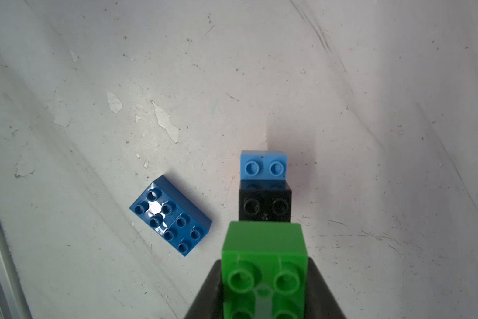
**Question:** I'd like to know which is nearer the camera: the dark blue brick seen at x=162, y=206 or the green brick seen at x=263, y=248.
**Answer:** green brick

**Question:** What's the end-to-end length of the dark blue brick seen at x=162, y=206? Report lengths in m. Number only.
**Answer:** 0.062

